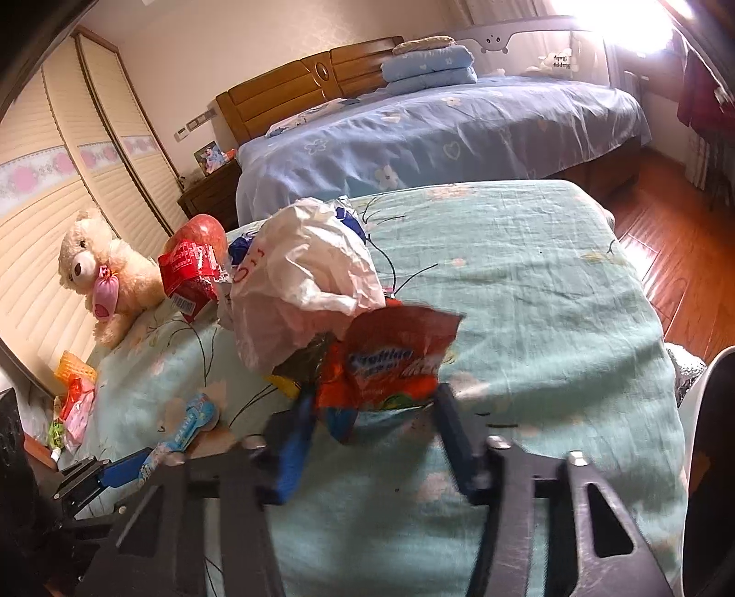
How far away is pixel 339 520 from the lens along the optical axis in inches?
3.99

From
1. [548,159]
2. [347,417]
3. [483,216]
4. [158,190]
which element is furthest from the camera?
[158,190]

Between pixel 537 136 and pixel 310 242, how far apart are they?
700 mm

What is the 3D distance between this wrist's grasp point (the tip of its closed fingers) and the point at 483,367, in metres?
0.05

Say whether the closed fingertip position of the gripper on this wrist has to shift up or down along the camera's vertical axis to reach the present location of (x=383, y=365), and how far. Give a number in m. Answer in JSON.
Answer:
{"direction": "up", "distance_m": 0.018}

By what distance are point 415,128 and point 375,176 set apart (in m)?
0.13

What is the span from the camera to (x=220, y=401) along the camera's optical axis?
0.566 ft

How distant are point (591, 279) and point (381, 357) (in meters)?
0.14

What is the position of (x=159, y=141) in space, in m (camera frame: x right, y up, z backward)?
(-1.740, 1.416, -1.470)

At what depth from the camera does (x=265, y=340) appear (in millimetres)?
100

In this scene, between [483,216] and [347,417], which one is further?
[483,216]

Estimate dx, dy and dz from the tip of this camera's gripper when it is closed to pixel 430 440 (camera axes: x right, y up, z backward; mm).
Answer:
(24, -19, 14)

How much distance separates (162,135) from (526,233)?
2634 mm

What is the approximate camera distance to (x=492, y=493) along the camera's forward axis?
60 mm

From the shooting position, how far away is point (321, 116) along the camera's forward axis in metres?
1.51

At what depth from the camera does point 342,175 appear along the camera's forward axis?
0.41 meters

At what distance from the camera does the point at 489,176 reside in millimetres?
493

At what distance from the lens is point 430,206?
0.25m

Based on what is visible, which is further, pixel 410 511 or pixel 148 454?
pixel 148 454

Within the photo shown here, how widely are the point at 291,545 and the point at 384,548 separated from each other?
0.149ft

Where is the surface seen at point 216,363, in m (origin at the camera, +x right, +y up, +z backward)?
(-0.127, -0.039, -0.202)

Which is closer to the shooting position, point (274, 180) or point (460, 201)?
point (460, 201)

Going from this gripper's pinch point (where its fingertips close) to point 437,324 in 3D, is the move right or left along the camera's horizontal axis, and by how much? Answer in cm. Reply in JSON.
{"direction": "right", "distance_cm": 2.1}

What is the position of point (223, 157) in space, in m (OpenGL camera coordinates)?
(-1.141, 1.201, -1.690)

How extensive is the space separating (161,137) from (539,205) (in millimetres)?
2628

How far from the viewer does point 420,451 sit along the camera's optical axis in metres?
0.11

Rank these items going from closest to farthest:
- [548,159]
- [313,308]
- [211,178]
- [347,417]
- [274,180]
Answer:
[313,308] → [347,417] → [274,180] → [548,159] → [211,178]
